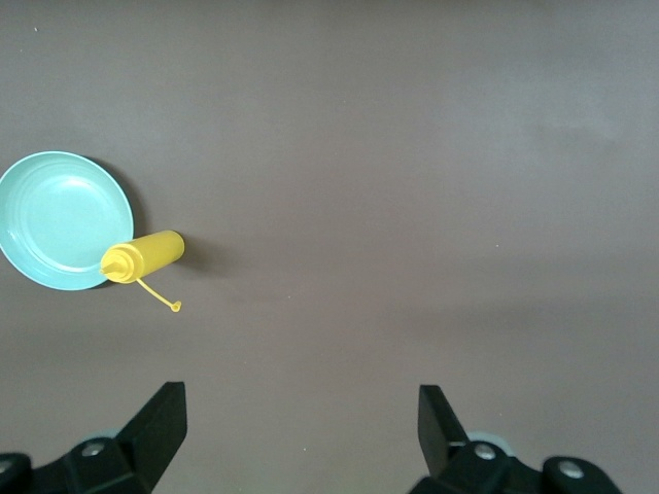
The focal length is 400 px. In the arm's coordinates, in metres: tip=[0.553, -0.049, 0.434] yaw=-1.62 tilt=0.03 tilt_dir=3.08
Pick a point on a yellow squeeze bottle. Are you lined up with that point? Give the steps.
Yellow squeeze bottle: at (134, 259)
Going straight down, the gripper lands at: (321, 247)
Offset right in the picture ≈ -0.210 m
Offset up in the picture ≈ 0.008 m (as if seen from straight overhead; perspective puts the point's pixel below the landing spot)
Picture right, in the arm's axes = (cos(yaw), sin(yaw)) = (cos(-1.62), sin(-1.62)) = (-0.049, -0.999)
Picture up, in the arm's axes = (-sin(yaw), cos(yaw)) = (0.999, -0.049)
Move = offset right × picture right + offset up × picture up = -0.210 × (-0.049, -0.999) + 0.008 × (0.999, -0.049) = (0.018, 0.209) m
Target = tip + move = (0.553, -0.049) + (0.018, 0.209) = (0.571, 0.160) m
Length of the move = √(0.018² + 0.209²) = 0.210 m
Lined up (within 0.02 m)? 0.210 ≥ 0.02, so no
